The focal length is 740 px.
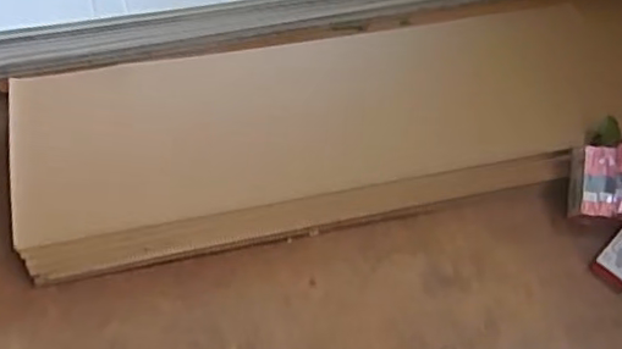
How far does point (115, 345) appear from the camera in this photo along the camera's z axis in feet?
2.03

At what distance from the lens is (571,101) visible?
30.46 inches

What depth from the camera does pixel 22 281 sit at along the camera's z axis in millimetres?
646

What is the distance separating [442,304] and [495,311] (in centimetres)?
4.7

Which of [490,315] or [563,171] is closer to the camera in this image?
[490,315]

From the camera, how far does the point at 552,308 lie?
655mm

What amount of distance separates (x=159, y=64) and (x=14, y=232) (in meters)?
0.23

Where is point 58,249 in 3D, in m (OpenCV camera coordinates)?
(-0.216, 0.064, 0.638)

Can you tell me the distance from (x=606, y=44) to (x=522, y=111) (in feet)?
0.55

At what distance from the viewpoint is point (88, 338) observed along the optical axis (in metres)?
0.62

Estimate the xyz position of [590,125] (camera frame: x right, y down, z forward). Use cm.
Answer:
(28.8, -5.1, 74.5)

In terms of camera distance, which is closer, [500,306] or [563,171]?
[500,306]

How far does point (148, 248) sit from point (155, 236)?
0.040 feet

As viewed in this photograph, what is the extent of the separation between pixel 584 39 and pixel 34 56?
605 mm

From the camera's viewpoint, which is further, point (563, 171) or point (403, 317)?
point (563, 171)

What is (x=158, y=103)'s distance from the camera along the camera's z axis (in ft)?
2.44

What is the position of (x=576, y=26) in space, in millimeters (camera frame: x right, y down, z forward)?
(313, -175, 854)

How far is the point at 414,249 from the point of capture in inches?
27.00

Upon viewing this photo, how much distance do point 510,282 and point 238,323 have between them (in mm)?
248

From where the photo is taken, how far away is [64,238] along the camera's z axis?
2.107 feet

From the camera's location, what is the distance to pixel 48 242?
2.096ft
